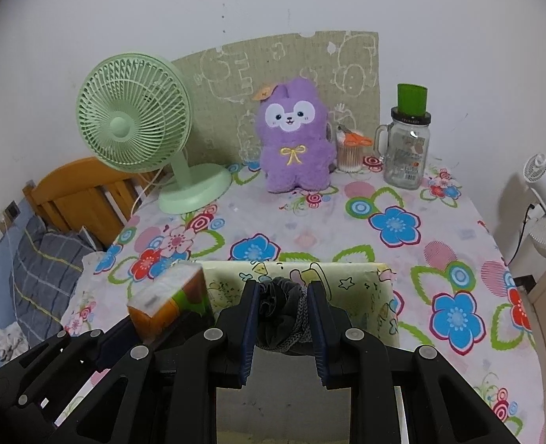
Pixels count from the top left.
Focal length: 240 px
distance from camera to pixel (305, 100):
40cm.
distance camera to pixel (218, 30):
37cm.
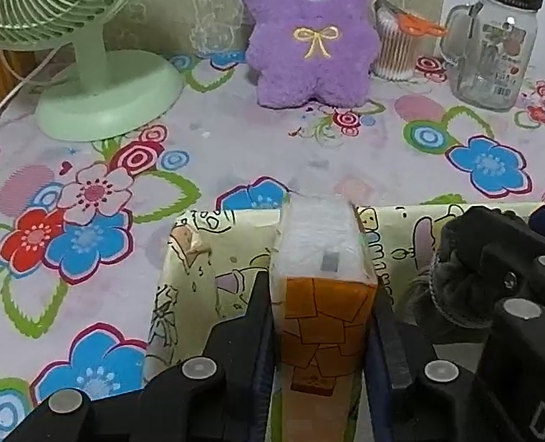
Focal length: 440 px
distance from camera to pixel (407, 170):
37cm.
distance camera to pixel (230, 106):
44cm.
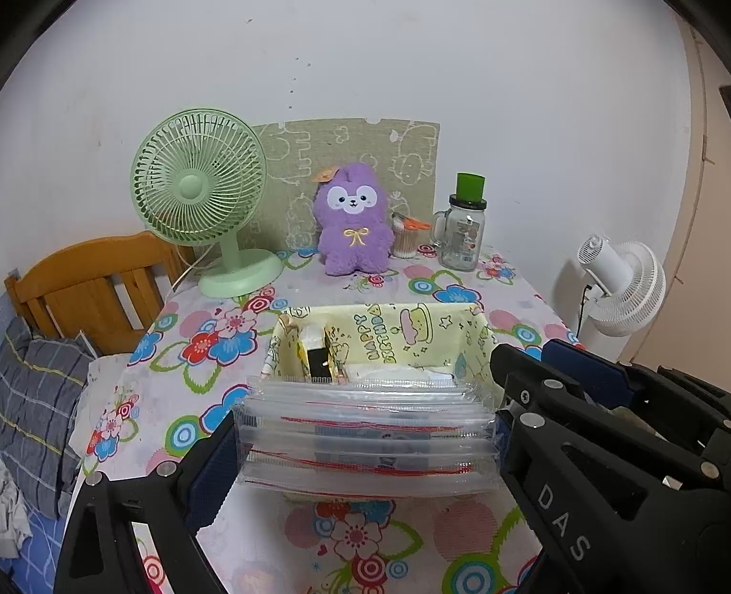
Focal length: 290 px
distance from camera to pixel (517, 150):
56cm.
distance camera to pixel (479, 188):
47cm.
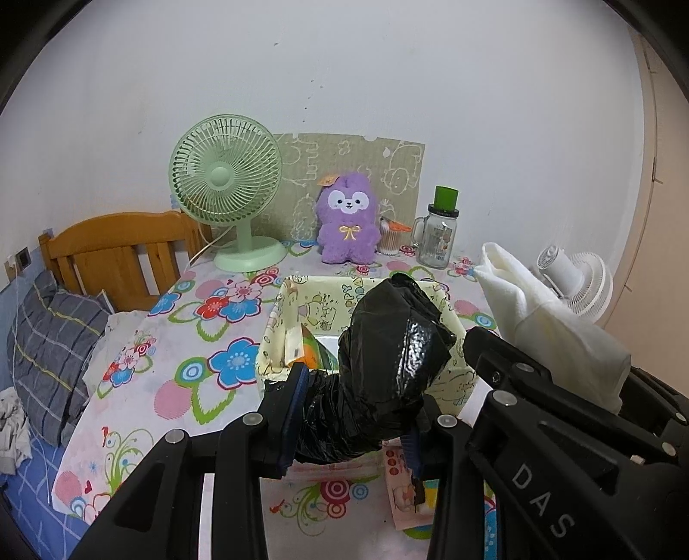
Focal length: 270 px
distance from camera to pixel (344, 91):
48cm.
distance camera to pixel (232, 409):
26cm.
